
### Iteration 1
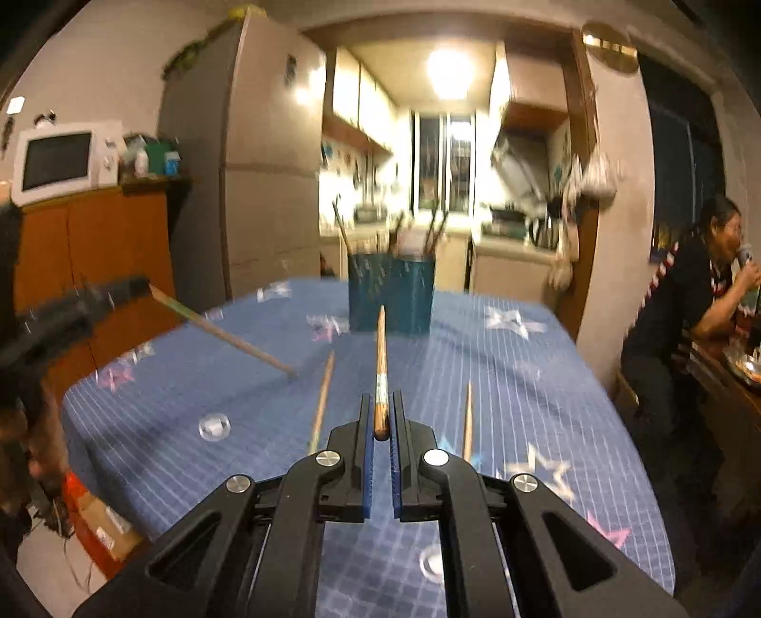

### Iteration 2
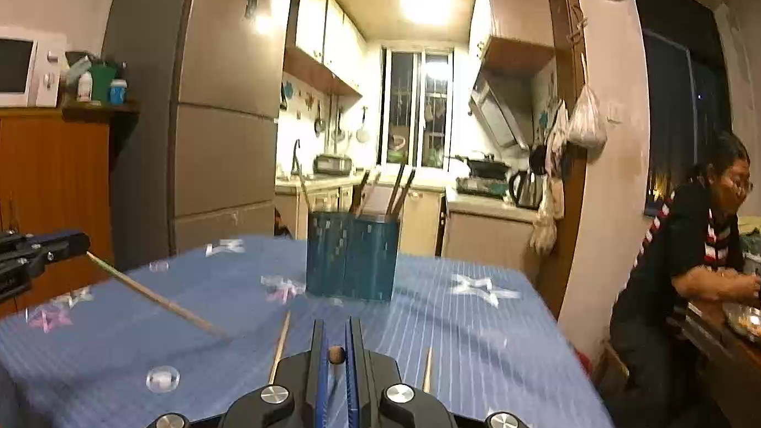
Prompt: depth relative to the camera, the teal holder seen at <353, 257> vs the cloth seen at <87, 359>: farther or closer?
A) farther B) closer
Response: A

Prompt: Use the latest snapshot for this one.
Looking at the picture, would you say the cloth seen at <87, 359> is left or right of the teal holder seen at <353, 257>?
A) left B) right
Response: A

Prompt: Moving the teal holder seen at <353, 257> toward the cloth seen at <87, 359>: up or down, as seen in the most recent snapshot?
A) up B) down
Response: B

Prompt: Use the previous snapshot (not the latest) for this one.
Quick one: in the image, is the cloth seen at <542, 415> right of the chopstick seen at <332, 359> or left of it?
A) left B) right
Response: B

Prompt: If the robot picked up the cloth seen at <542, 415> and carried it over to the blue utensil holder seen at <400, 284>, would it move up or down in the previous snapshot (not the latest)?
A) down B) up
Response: B

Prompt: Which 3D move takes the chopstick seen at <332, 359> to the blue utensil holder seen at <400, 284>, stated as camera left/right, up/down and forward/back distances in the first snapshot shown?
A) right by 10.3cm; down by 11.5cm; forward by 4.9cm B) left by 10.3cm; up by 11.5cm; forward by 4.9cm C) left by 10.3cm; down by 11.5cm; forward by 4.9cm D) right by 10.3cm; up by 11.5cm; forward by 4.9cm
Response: D

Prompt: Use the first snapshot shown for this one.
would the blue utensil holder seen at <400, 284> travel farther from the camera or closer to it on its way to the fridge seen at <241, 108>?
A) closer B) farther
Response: B

